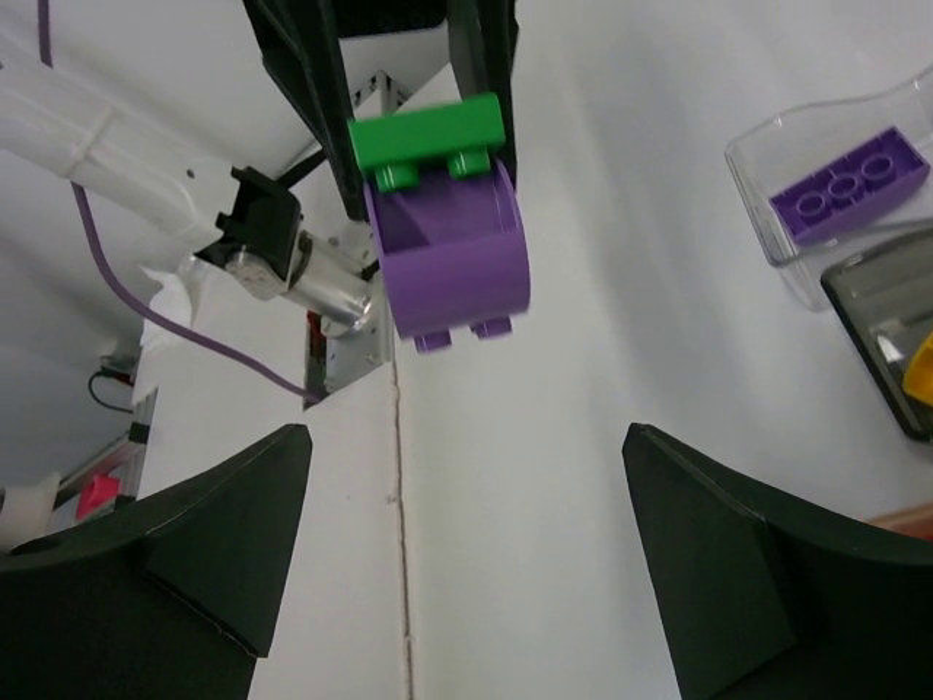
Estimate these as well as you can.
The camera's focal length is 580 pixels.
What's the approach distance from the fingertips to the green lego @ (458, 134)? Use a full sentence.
Depth-wise, along the approach, the green lego @ (458, 134) lies in front of the fingers by 31 mm.
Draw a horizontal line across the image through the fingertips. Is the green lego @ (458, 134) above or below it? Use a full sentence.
The green lego @ (458, 134) appears above the fingertips in the image.
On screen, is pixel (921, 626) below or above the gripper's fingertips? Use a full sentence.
Pixel (921, 626) appears below the gripper's fingertips in the camera image.
